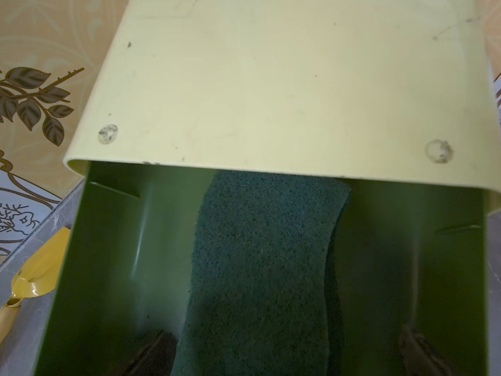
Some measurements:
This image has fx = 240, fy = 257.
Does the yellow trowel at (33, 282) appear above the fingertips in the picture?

Yes.

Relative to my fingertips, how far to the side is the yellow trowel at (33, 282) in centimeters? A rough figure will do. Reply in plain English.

The lateral shift required before the jaws line up with the yellow trowel at (33, 282) is 31 centimetres left.

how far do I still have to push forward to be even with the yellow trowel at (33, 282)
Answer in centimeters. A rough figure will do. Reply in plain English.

Counting only the direction the gripper points, the yellow trowel at (33, 282) is ahead of the jaw tips by 16 centimetres.

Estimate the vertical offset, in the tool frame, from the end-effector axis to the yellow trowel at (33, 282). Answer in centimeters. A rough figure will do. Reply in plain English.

The up/down move of the end effector in its own frame that lines it up with the yellow trowel at (33, 282) is 13 centimetres down.

